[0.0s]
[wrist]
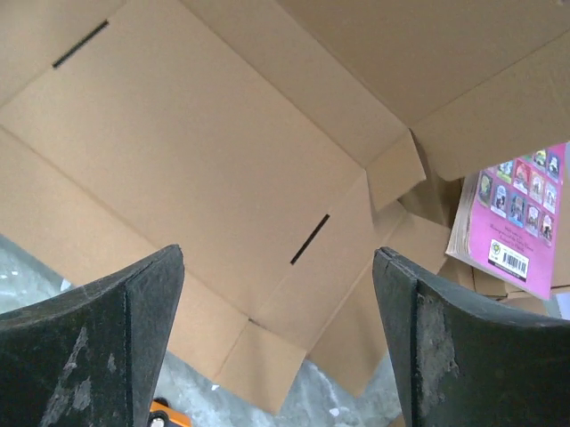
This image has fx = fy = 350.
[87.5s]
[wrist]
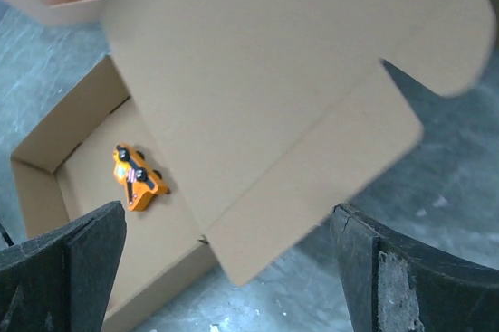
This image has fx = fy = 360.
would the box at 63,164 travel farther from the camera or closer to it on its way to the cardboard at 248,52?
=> closer
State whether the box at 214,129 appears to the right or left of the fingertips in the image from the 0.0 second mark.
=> left
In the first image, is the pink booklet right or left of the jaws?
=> right
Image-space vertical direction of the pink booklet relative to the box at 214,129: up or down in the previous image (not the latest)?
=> down
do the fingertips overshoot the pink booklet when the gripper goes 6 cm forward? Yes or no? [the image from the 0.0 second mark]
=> no
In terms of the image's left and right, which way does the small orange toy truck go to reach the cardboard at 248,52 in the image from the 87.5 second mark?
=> right
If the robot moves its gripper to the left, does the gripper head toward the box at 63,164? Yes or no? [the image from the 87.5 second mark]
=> yes
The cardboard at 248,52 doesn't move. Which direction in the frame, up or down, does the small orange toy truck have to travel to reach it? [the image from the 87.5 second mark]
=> up
